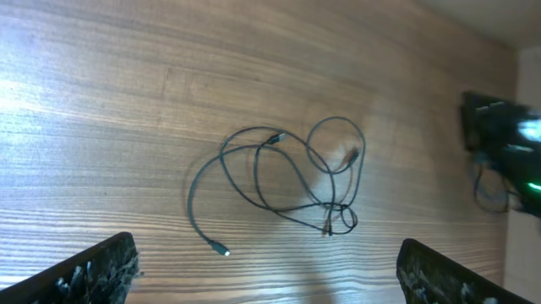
(1) Q: lateral offset of the small plug near (x=218, y=247) from the end effector's fingertips. A rough figure will do.
Solution: left 3 in
(2) Distance from the jaw tips to the small plug near (x=218, y=247) along the approach axis? A rough figure will do.
Solution: 10 in
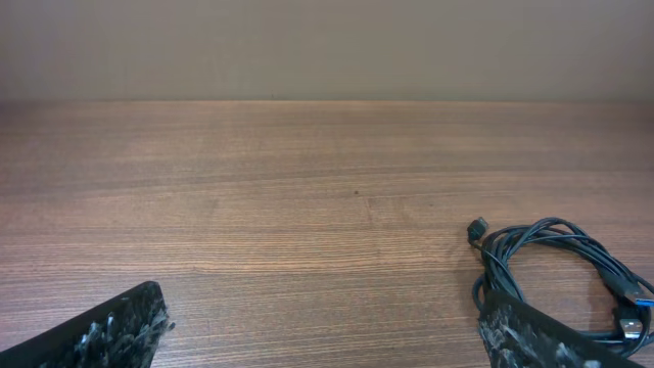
(3) Q: lateral offset of the small plug near (x=477, y=226) from the end effector's fingertips. A rough figure will do.
Solution: right 6 in
(4) Distance from the jaw tips to the small plug near (x=477, y=226) along the approach axis? A rough figure will do.
Solution: 8 in
